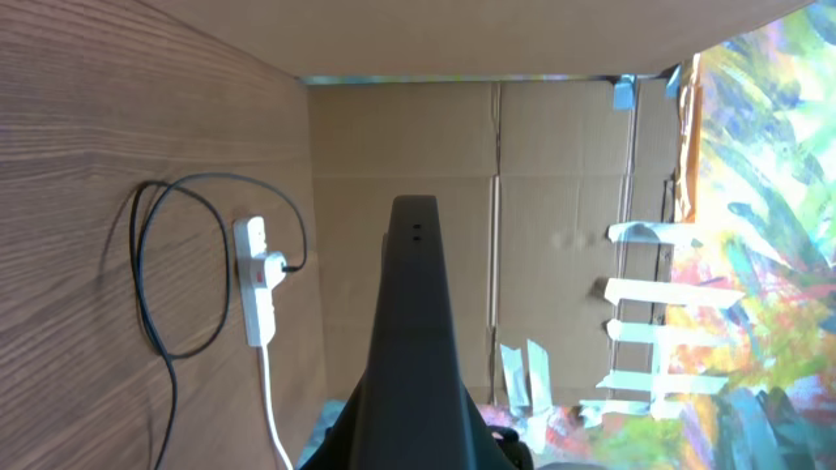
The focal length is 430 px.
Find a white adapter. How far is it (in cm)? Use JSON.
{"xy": [263, 265], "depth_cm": 63.2}
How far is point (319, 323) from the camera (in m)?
1.063
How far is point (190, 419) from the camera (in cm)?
51.9
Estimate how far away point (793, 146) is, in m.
0.944
